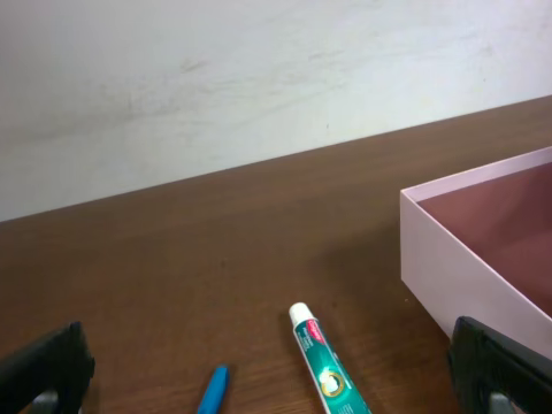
How far are the fingers' ends from the toothpaste at pixel [346, 395]? I need it in cm. No need to be exact. Return JSON.

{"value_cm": 17}

